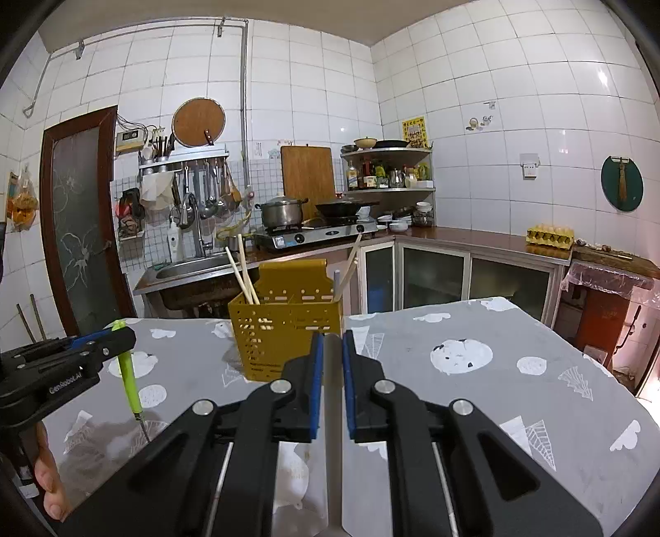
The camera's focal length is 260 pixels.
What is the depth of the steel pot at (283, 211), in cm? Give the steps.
Physical size ≈ 16.9 cm
Opposite edges: (280, 196), (283, 226)
Apparent size = √((283 - 280)² + (226 - 196)²) = 30 px
Depth = focal length × physical size / apparent size = 260 × 16.9 / 30 = 146.5 cm
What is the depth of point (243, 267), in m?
0.380
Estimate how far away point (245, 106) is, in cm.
143.9
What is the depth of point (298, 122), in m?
1.708
